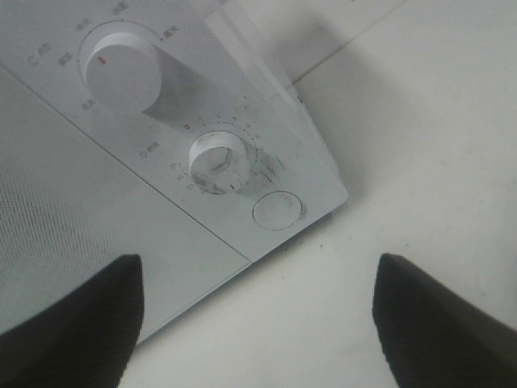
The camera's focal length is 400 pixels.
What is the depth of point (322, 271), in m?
0.289
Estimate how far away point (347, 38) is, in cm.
49.2
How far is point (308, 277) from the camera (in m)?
0.293
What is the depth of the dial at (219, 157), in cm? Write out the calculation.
Physical size ≈ 3.8 cm
Opposite edges: (219, 132), (219, 194)
Size in the image = 194 − 132 = 62 px
Distance = focal length × physical size ÷ size in the image = 400 × 3.8 ÷ 62 = 24.5 cm
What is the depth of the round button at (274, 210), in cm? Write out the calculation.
Physical size ≈ 3.5 cm
Opposite edges: (253, 210), (301, 210)
Size in the image = 301 − 253 = 48 px
Distance = focal length × physical size ÷ size in the image = 400 × 3.5 ÷ 48 = 29.2 cm
